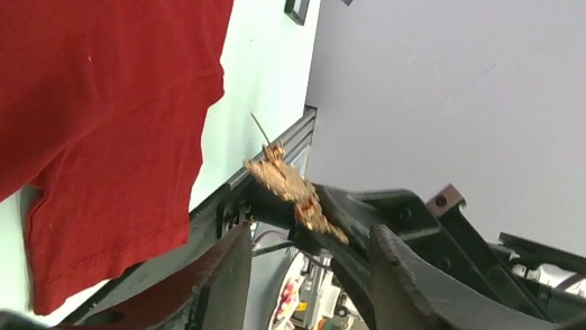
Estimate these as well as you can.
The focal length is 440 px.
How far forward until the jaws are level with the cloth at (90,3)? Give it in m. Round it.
About 0.15 meters
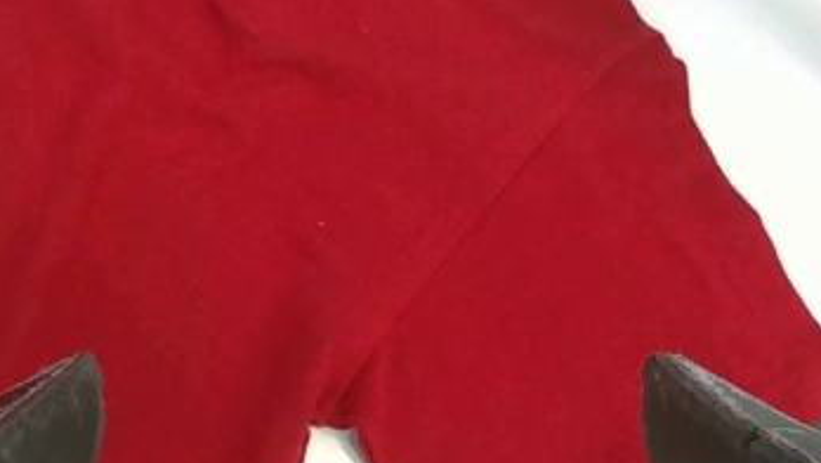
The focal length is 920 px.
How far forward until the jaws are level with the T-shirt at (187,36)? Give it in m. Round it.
About 0.23 meters
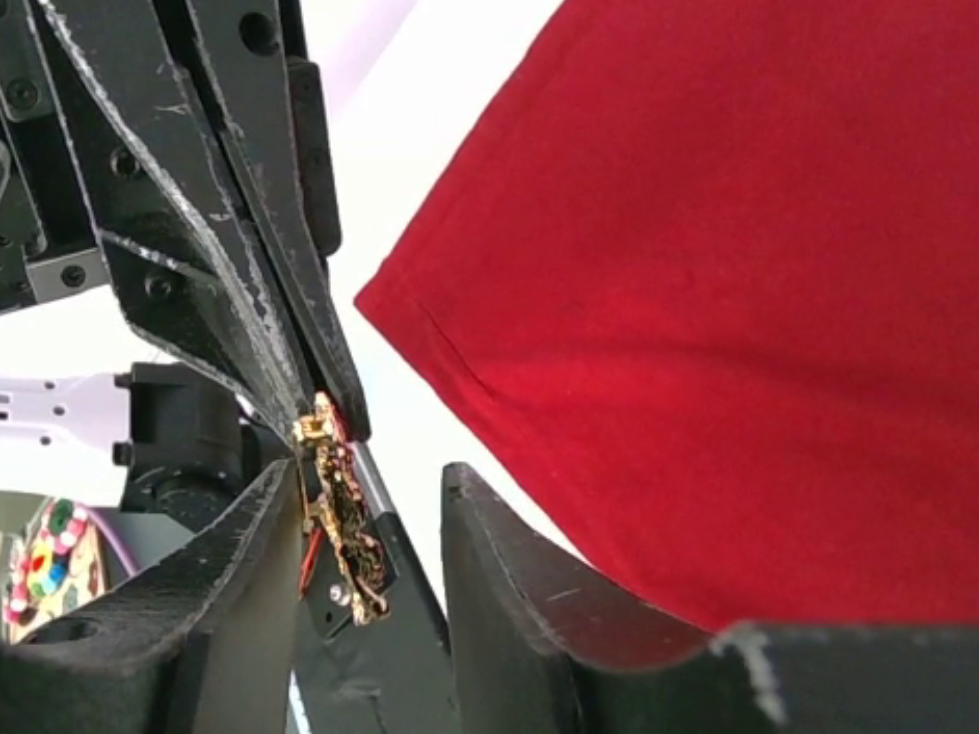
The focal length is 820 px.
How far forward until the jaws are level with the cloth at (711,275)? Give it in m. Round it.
About 0.19 meters
